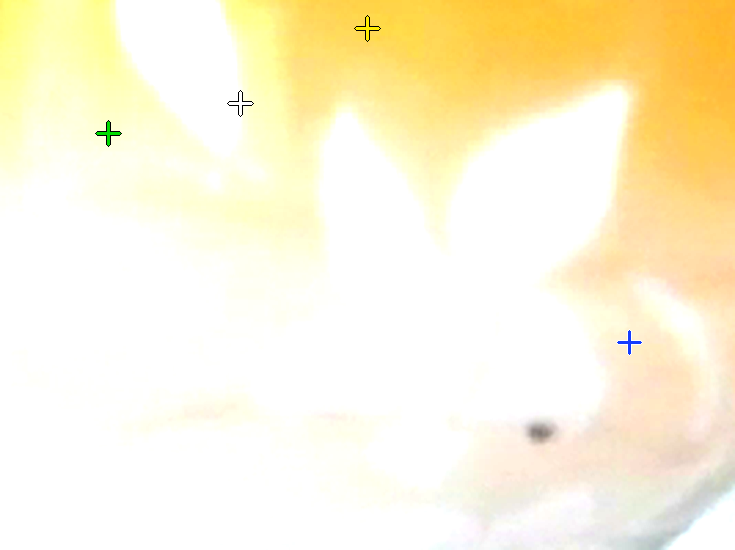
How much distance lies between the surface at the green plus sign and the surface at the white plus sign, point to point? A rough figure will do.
6 mm
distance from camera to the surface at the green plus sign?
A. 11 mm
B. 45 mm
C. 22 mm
B.
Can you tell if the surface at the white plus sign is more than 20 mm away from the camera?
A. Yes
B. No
A.
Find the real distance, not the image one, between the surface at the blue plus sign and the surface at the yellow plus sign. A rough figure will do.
20 mm
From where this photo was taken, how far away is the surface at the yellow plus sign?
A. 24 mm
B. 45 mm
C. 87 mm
B.
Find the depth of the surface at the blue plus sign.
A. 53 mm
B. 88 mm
A.
